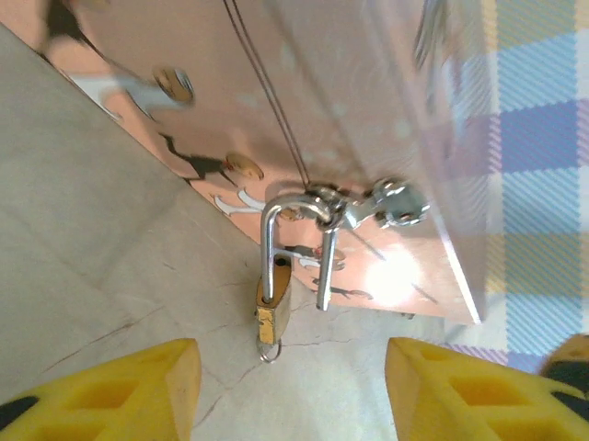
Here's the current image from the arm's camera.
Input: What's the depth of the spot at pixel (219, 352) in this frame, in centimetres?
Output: Roughly 14.6 centimetres
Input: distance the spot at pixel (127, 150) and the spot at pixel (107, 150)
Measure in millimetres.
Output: Roughly 7 millimetres
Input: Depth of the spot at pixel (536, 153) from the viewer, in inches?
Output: Roughly 19.6 inches
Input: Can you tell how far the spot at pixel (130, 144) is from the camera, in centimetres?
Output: Roughly 11.6 centimetres
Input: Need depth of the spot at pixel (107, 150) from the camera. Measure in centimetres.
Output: Roughly 10.9 centimetres
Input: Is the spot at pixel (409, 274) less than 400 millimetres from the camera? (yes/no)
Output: Yes
